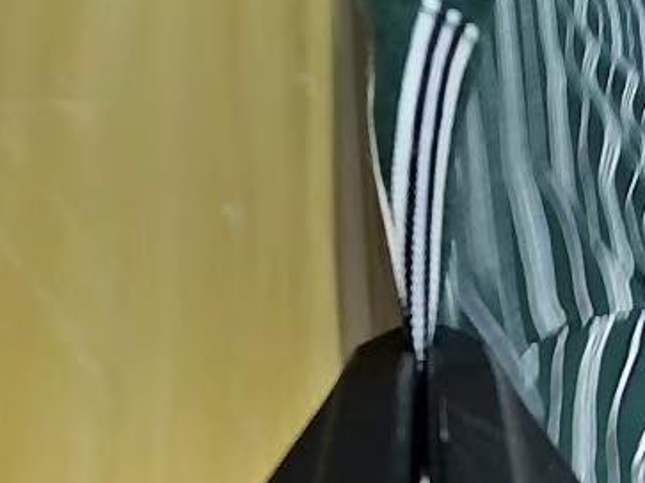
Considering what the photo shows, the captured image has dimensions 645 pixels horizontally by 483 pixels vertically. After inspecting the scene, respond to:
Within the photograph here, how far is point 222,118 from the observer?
0.470ft

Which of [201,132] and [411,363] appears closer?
[411,363]

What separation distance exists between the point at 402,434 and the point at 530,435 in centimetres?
1.6

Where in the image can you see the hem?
(416,148)

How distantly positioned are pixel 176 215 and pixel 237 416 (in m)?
0.049

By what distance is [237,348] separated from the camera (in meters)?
0.128

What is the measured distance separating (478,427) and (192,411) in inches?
3.00

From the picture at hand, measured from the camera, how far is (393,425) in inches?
2.52

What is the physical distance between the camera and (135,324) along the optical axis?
11.9 centimetres

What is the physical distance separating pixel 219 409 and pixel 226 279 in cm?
3.0

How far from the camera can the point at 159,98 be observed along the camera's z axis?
0.449 ft

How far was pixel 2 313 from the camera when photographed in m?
0.110

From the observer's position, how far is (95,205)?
4.84 inches

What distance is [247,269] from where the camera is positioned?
0.443 feet

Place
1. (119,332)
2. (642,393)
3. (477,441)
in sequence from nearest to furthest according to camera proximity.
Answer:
(477,441), (119,332), (642,393)

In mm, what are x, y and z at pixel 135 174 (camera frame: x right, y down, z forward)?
(-41, -14, 129)

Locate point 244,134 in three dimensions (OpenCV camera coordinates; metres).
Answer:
(-0.020, -0.027, 0.145)

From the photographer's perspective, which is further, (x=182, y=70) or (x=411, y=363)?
(x=182, y=70)
